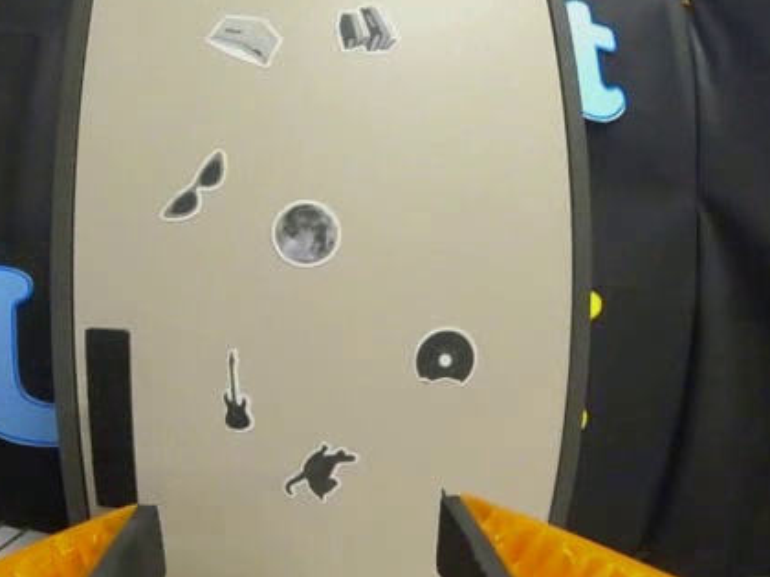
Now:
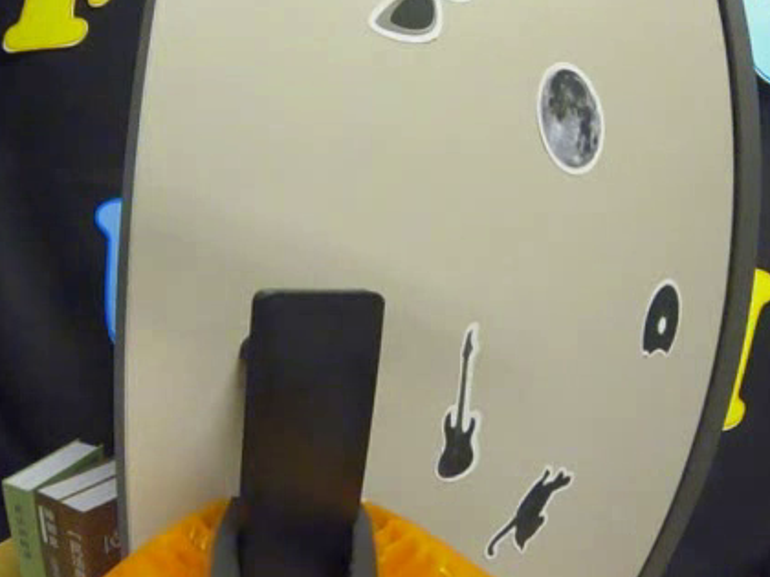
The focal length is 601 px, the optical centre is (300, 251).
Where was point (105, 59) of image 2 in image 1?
out of view
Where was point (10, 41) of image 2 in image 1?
out of view
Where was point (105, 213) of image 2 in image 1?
out of view
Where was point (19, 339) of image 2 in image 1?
out of view
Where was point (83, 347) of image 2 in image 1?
out of view
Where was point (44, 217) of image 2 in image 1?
out of view
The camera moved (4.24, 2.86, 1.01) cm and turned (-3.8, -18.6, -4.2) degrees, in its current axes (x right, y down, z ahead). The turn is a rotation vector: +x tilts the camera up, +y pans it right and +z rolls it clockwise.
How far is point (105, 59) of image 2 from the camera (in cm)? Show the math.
In image 1: out of view, so can't triangulate
Depth ≈ 89.1 cm
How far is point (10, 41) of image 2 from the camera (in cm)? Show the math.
In image 1: out of view, so can't triangulate
Depth ≈ 92.1 cm
